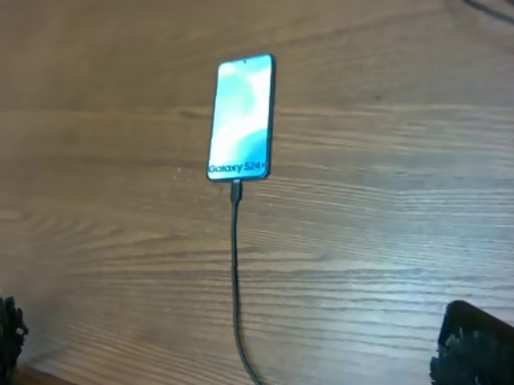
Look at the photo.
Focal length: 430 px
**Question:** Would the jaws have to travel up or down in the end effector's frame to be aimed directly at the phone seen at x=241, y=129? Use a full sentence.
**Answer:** In the gripper's own frame, the vertical direction toward the phone seen at x=241, y=129 is down.

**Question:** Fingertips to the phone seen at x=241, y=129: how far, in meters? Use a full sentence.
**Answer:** The Euclidean distance from the gripper fingertips to the phone seen at x=241, y=129 is 0.418 meters.

